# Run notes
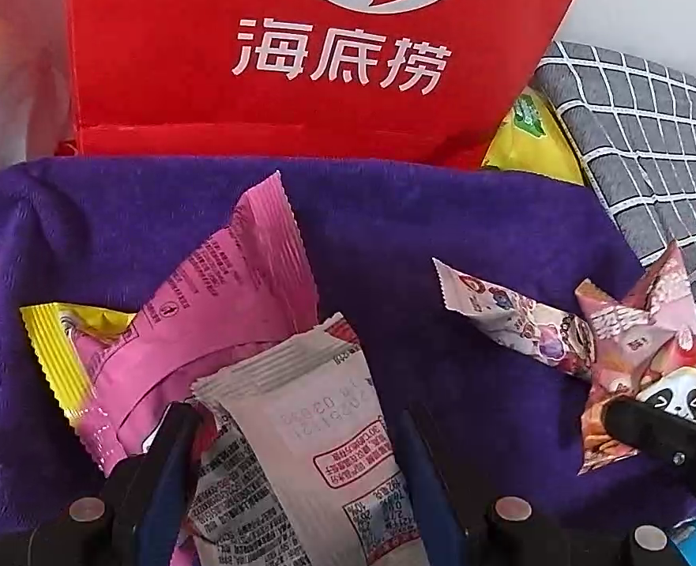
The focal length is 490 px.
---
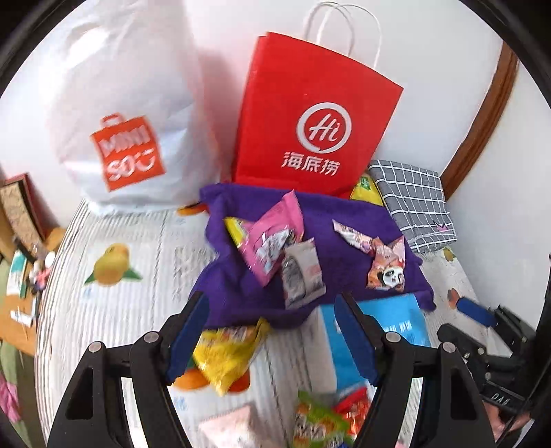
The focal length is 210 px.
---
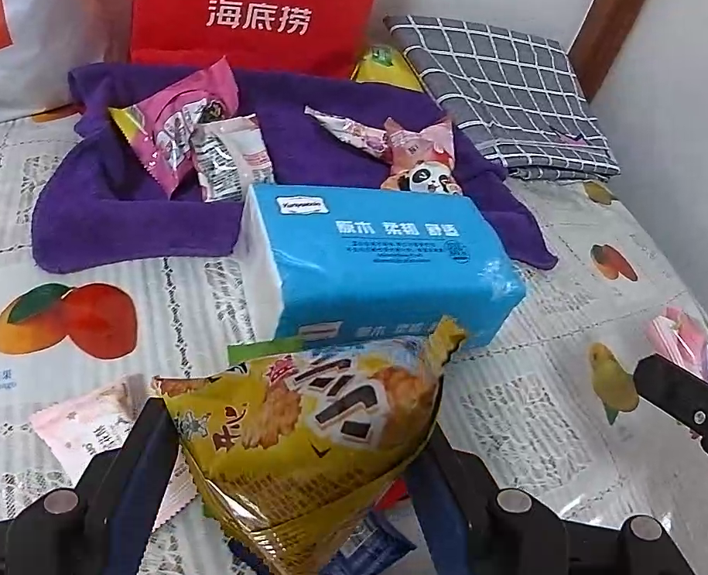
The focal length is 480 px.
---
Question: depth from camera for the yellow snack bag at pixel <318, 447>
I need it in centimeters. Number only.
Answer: 8.9

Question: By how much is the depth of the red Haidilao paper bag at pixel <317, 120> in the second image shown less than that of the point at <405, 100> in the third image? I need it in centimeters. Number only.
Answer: 21.7

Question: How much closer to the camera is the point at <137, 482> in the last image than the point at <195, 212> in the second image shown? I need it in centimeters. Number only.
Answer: 23.6

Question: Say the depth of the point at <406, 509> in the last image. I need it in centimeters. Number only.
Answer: 21.4

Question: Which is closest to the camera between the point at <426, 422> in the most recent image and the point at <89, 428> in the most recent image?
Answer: point at <426, 422> in the most recent image

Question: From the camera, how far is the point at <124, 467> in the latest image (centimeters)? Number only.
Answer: 7.7

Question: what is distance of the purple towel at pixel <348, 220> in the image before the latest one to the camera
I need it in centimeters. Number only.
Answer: 37.9

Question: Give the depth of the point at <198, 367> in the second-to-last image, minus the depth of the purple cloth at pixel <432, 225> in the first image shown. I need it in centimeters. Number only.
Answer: -8.2

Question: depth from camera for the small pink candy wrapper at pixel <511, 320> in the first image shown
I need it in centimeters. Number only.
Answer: 20.7

